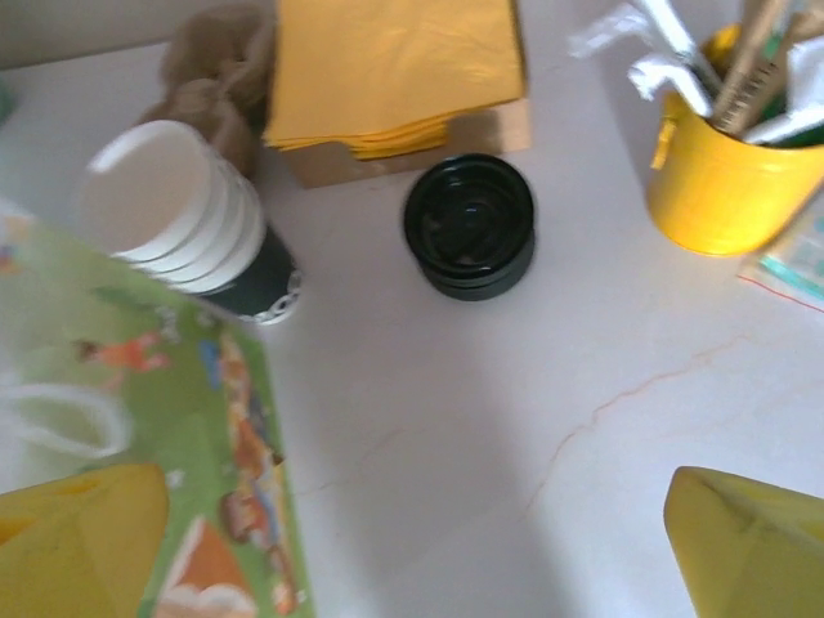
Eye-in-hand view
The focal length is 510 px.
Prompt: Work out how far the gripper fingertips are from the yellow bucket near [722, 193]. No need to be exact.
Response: About 11 inches straight-line.

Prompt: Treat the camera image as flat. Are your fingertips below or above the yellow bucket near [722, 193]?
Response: In the camera image, the fingertips are below the yellow bucket near [722, 193].

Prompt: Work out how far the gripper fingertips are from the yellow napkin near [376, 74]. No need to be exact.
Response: About 16 inches straight-line.

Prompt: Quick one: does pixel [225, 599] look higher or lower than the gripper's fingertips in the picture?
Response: Pixel [225, 599] is lower in the picture.

